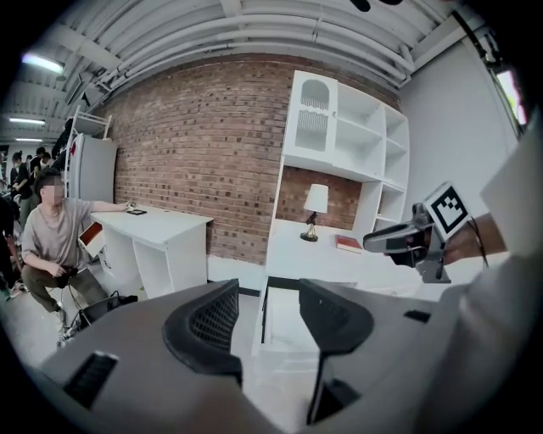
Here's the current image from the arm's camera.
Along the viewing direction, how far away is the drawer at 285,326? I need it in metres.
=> Looks like 0.387 metres.
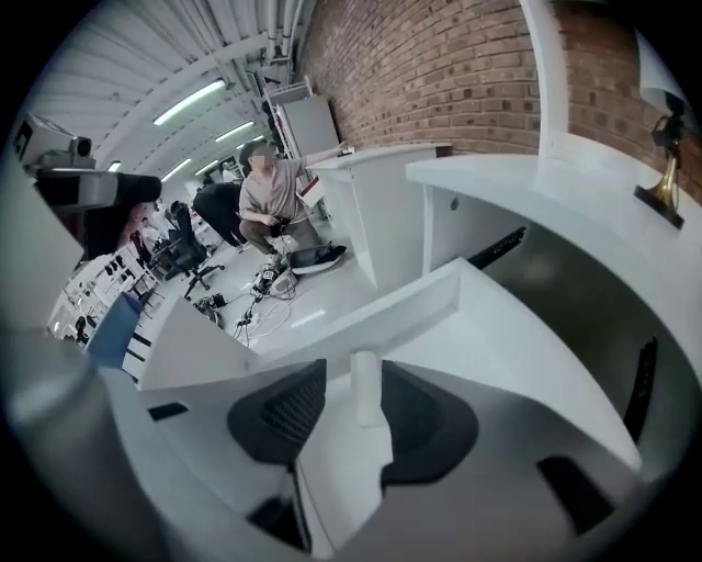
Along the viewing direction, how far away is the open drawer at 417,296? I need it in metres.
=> Looks like 0.186 metres.
